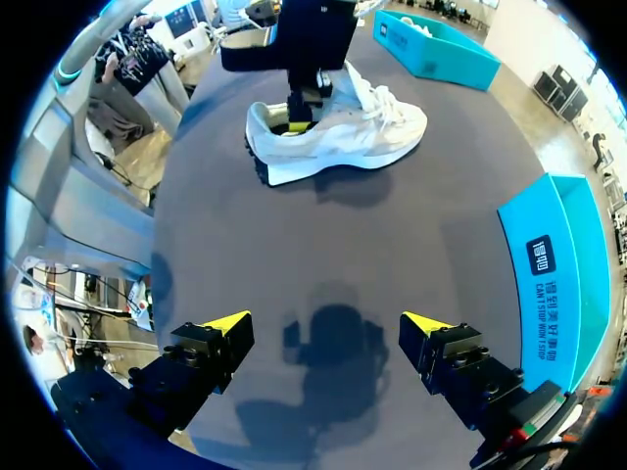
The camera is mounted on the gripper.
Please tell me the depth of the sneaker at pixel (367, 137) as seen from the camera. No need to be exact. 10 inches
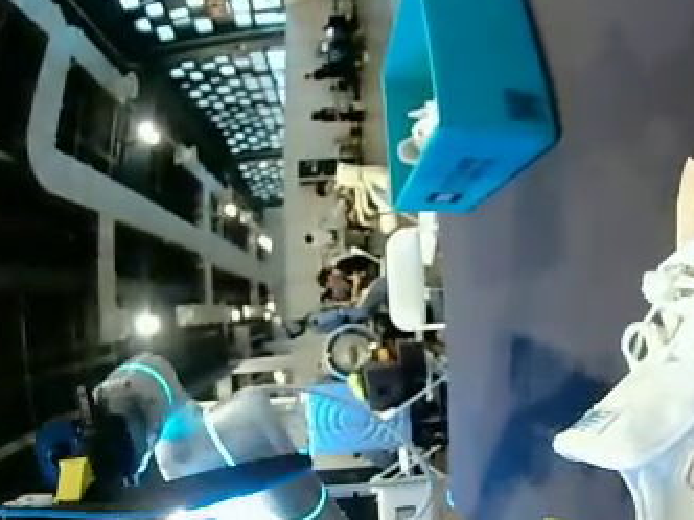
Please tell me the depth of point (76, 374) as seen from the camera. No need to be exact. 194 inches
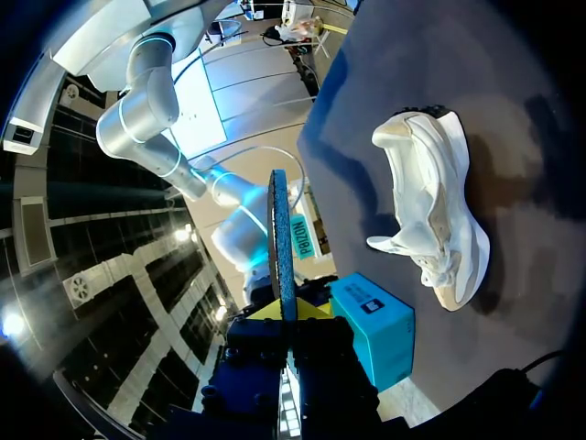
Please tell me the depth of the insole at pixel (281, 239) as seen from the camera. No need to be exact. 4 inches
